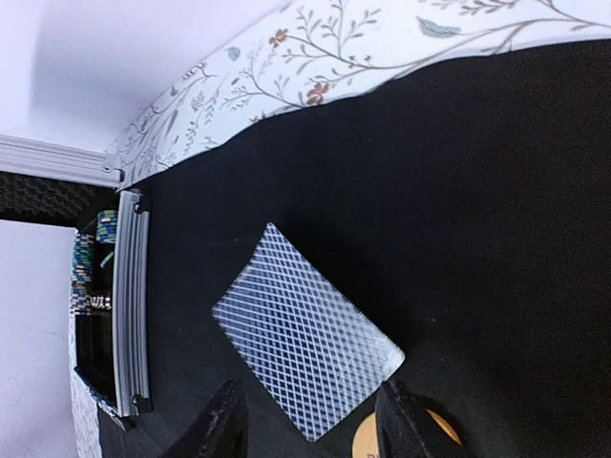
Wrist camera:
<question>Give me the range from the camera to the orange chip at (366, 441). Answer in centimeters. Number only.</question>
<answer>11.4</answer>
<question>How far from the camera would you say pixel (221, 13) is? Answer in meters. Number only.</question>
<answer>0.225</answer>
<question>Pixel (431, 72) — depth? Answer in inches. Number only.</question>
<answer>4.9</answer>
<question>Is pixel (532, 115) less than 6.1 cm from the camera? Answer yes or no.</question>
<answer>No.</answer>
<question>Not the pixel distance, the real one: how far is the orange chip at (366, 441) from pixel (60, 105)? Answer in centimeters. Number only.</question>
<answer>48.8</answer>
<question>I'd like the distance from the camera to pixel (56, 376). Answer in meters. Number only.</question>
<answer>0.535</answer>
